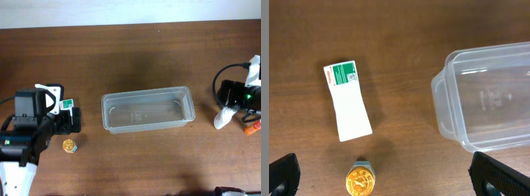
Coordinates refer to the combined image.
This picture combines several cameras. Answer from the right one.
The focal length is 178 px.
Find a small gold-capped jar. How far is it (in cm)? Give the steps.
Position in the image: (360, 181)
Edge pixels: (347, 174), (374, 183)
Size in pixels = √((374 − 347)² + (183 − 174)²) = 28 px
True size ≈ 3.9 cm
Depth = focal length × true size ÷ size in pixels = 178 × 3.9 ÷ 28 = 24.8 cm
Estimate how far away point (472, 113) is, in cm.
32.5
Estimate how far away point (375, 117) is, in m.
0.308
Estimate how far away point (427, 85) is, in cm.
32.5
